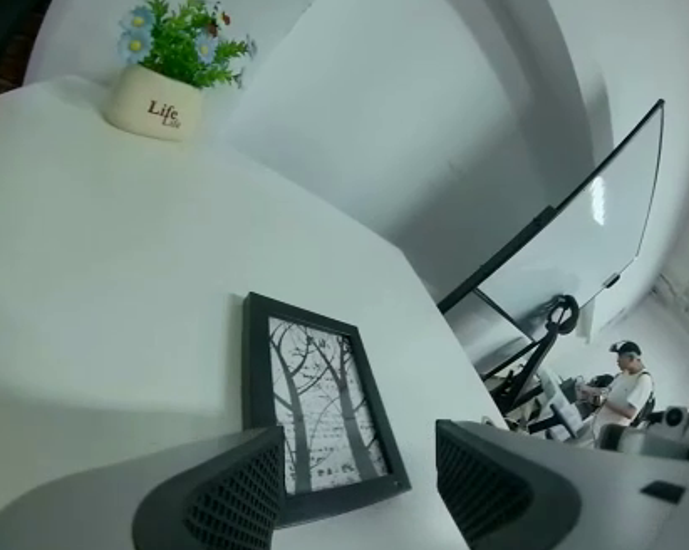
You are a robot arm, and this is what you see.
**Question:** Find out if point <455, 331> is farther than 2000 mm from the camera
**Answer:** no

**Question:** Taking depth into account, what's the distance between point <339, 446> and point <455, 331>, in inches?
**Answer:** 59.5 in

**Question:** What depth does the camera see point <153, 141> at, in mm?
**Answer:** 264 mm

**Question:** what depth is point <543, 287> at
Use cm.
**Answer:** 84.1 cm

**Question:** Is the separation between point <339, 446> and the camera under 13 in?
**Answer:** yes

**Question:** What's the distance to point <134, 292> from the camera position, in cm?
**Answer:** 13.6 cm

